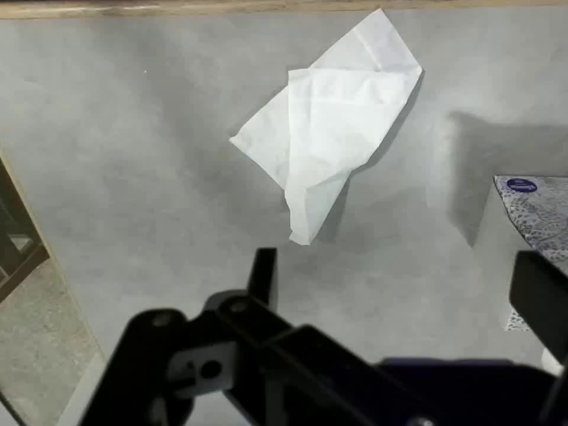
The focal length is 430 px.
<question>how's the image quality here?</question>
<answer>a bit soft, but clear enough</answer>
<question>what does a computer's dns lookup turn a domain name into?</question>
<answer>an ip address</answer>
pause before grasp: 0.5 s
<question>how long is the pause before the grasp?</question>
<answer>the pause before the grasp is 0.5 seconds.</answer>
<question>Taking the loose tissue at x=338, y=120 as the reference, how far behind it is point x=381, y=260 in depth, in cm?</question>
<answer>12 cm</answer>
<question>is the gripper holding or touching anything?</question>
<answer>nothing that i can see</answer>
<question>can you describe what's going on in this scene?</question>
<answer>a wrinkled, folded white tissue lies on a grey tabletop with a light wooden edge. a patterned box with a small purple oval logo is partly in view on the right, and black gripper parts fill the bottom of the frame.</answer>
